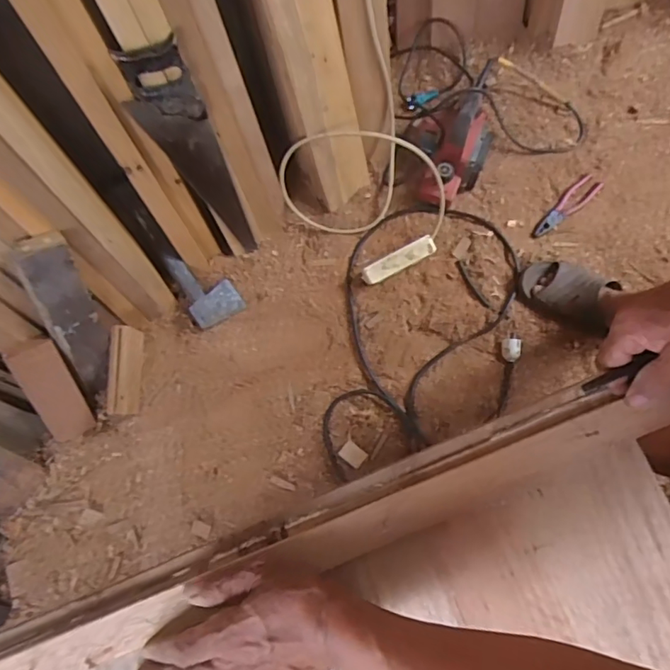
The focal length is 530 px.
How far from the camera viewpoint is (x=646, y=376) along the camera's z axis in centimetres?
42.6

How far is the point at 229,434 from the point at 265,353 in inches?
7.31

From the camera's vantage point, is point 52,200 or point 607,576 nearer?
point 607,576

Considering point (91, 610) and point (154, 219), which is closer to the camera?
point (91, 610)

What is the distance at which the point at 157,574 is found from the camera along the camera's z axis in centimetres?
43.9

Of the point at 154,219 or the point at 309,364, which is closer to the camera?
the point at 154,219

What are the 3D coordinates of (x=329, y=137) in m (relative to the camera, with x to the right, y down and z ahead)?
(-0.010, -0.375, 1.008)

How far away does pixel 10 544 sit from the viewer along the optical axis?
100.3cm

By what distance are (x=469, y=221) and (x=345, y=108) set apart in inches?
14.80

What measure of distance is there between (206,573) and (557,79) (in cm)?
130.0

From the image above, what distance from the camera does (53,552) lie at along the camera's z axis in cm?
100.8

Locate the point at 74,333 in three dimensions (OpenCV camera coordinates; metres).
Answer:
(-0.464, -0.002, 0.945)

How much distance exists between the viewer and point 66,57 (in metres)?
0.709

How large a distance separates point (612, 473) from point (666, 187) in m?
1.034

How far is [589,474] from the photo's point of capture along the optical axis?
44.1 centimetres

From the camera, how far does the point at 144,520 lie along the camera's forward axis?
40.97 inches

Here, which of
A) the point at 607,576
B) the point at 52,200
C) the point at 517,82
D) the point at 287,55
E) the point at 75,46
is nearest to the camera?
the point at 607,576

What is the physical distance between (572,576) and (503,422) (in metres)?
0.132

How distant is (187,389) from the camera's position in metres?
1.090

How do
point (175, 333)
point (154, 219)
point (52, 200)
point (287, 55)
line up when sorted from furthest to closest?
point (175, 333)
point (154, 219)
point (287, 55)
point (52, 200)

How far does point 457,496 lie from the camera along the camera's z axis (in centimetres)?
43.6

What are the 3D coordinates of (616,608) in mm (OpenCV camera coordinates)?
(225, 219, 424)

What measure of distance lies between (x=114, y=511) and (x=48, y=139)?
68.5 cm
